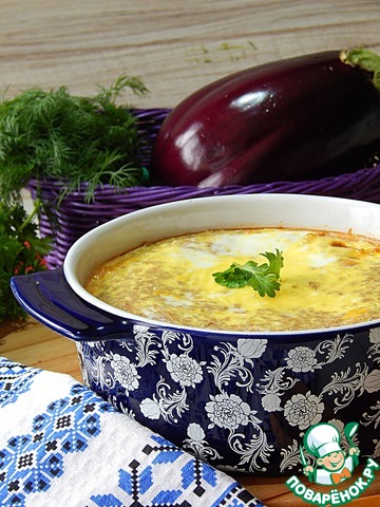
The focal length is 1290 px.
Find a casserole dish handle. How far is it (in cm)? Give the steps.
Position in the image: (64, 307)
Endpoints: (12, 279), (121, 337)
Size in pixels = √((121 - 12)² + (337 - 279)²) = 123 px
Real size ≈ 6.7 cm
Depth = focal length · real size / size in pixels = 1290 · 6.7 / 123 = 70.3 cm
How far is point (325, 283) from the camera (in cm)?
75.7
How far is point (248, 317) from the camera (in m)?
0.71
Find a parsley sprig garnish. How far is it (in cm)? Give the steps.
Position in the image: (254, 275)
Endpoints: (215, 280), (279, 271)
Size in pixels = √((279 - 215)² + (280 - 271)²) = 65 px
Real size ≈ 3.7 cm
Depth = focal length · real size / size in pixels = 1290 · 3.7 / 65 = 73.4 cm
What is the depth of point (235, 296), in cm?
74.0
